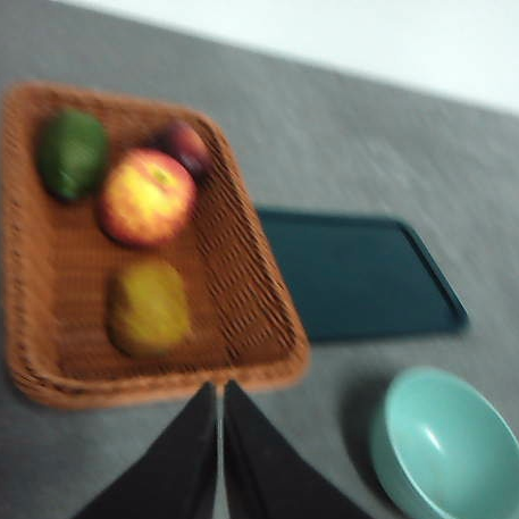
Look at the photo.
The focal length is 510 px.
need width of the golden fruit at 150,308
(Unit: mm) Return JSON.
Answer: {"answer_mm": 53}
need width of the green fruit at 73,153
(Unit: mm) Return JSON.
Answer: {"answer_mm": 53}
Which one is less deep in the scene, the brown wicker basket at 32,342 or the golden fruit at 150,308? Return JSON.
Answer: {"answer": "brown wicker basket"}
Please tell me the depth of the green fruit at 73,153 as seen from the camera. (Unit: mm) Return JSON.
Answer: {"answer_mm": 398}
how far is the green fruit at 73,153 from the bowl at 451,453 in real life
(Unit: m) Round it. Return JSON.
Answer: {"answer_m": 0.39}
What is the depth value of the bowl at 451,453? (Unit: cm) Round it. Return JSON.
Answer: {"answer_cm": 42}
